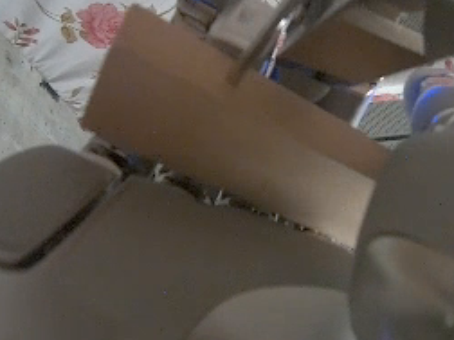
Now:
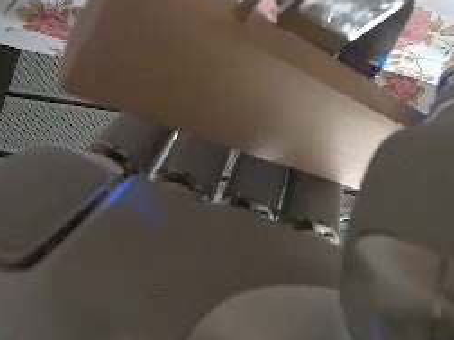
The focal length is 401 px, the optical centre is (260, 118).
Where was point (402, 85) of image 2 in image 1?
out of view
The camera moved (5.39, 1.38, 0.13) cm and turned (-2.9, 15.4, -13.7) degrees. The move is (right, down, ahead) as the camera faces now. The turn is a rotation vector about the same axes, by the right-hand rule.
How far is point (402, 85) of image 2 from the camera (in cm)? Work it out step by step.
Match in image 1: out of view, so can't triangulate
Depth ≈ 73.3 cm
